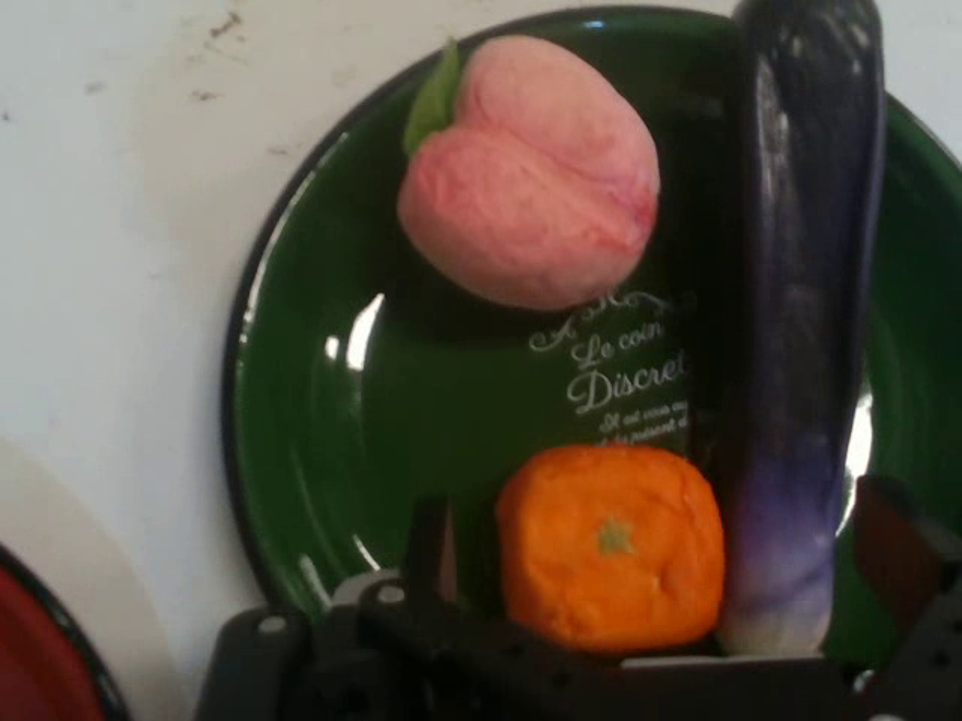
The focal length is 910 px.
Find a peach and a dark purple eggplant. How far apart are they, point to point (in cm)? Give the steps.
Peach: at (529, 202), depth ≈ 22.8 cm
Dark purple eggplant: at (813, 86), depth ≈ 23.2 cm
Gap in the image plane ≈ 7.8 cm
Depth gap = 23.2 - 22.8 = 0.4 cm
Straight-line distance = √(gap in the image plane² + depth gap²) = √(7.8² + 0.4²) = 7.8 cm
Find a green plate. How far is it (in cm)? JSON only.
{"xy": [382, 389], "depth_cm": 27.4}
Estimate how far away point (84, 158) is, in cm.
29.4
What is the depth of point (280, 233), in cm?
25.9
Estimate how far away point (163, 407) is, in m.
0.275
